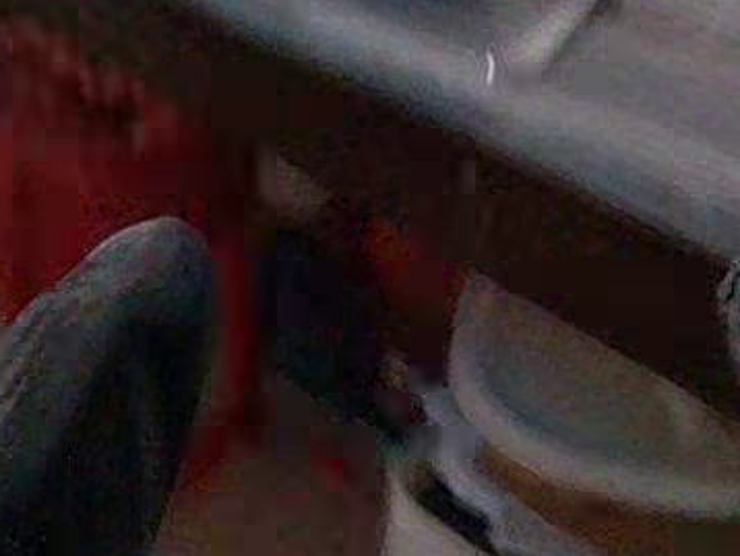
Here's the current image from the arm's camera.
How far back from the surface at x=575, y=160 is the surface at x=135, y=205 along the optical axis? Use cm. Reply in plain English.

Just about 38.5 cm.

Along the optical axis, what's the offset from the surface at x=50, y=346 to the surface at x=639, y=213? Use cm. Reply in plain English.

by 18.0 cm

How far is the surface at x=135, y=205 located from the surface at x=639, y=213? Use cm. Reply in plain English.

It's about 47.2 cm.

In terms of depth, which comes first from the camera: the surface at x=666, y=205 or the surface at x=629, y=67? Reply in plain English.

The surface at x=666, y=205 is nearer the lens.

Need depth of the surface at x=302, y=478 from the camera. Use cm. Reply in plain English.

The surface at x=302, y=478 sits about 102.1 cm away.

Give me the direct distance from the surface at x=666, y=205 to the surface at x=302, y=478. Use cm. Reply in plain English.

It comes to 83.4 cm.

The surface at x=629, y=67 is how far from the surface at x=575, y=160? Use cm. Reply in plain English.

Approximately 8.5 cm.

